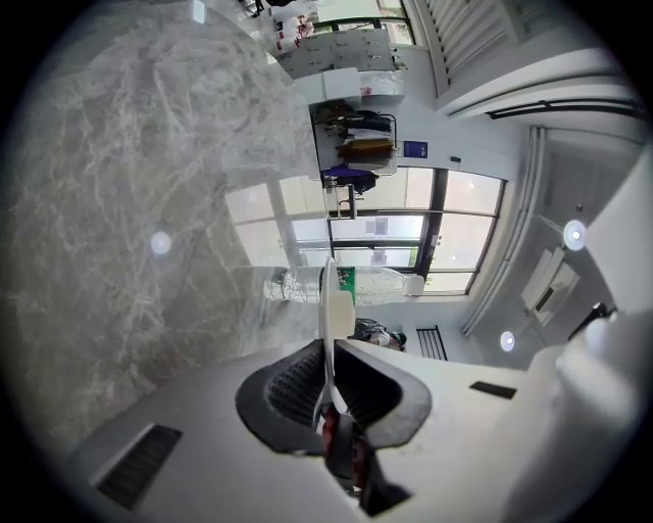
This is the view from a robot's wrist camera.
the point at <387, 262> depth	396 cm
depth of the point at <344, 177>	261 cm
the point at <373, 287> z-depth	23 cm
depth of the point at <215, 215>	13 cm
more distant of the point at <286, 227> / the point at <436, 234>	the point at <436, 234>
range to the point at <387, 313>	444 cm
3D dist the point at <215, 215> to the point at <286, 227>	15 cm
